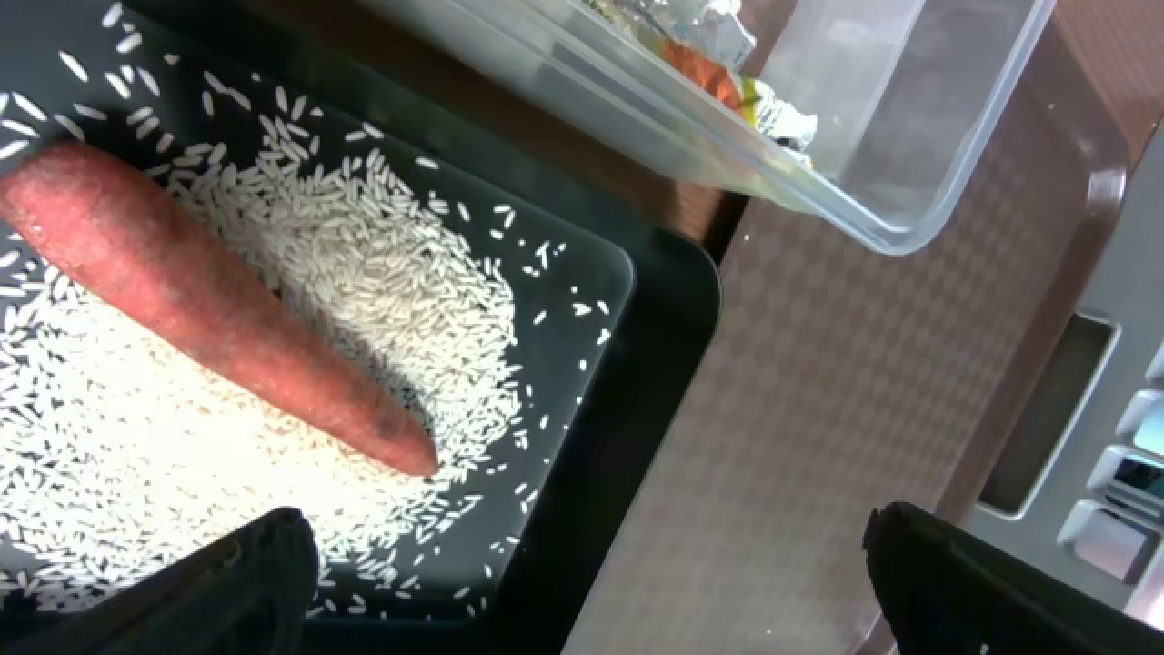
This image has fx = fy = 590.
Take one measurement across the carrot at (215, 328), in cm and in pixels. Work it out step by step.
True size ~ 2.5 cm
Edge pixels: (196, 358), (252, 274)
Size in the image = sqrt((252 - 196)**2 + (358 - 274)**2) = 101 px
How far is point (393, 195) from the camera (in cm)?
17.9
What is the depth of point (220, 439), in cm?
17.4
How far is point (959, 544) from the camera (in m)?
0.076
